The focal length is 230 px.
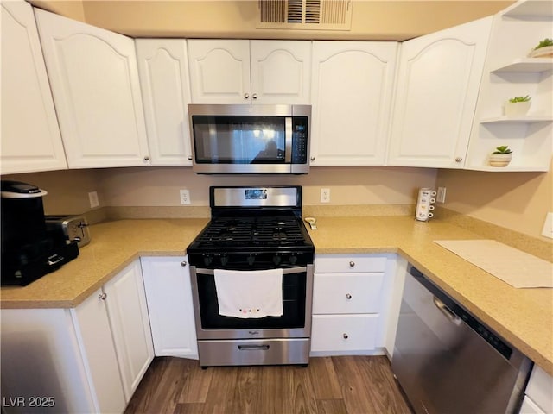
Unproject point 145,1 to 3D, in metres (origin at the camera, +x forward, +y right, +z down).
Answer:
(1.30, -0.74, -1.17)

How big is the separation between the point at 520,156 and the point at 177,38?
2115 mm

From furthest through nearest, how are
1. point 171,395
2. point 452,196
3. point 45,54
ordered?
point 452,196 → point 171,395 → point 45,54

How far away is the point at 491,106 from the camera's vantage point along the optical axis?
124cm

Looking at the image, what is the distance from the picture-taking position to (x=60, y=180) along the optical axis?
4.99 ft

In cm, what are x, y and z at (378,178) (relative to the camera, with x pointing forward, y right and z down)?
(196, 87, -25)

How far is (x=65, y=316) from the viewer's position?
922 mm

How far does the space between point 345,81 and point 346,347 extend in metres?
1.80

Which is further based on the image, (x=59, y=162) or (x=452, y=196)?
(x=452, y=196)

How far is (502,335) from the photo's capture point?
76 cm

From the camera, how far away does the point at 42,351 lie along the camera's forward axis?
3.15 ft

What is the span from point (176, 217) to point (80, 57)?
1175 mm

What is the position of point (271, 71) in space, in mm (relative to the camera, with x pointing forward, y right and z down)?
(1447, -30, -860)

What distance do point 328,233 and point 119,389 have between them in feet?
4.88

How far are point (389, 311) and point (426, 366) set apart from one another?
0.37 metres

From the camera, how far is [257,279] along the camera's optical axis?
1338 millimetres

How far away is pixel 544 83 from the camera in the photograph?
118 centimetres

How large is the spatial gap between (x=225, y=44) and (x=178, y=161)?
797 mm

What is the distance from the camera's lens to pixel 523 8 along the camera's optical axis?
1075 millimetres

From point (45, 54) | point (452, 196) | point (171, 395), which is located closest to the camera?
point (45, 54)

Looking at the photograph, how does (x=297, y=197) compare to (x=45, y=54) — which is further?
(x=297, y=197)

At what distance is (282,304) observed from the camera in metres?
1.45
